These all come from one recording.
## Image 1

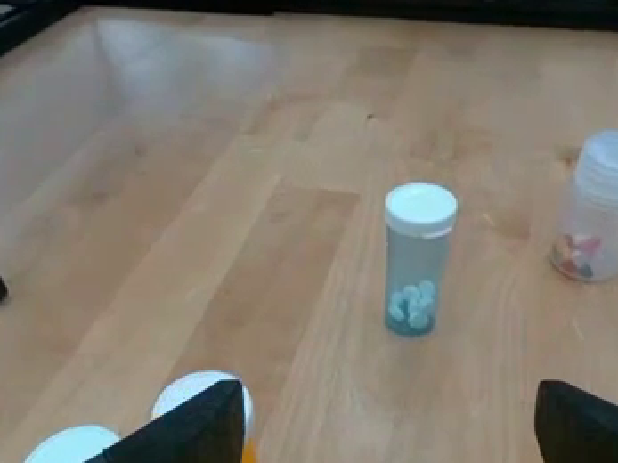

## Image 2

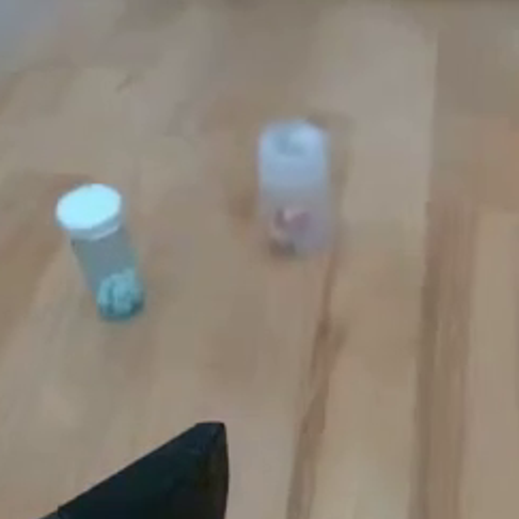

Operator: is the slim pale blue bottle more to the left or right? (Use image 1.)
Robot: Right.
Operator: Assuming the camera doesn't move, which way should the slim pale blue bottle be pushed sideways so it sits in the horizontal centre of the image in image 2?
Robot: Right.
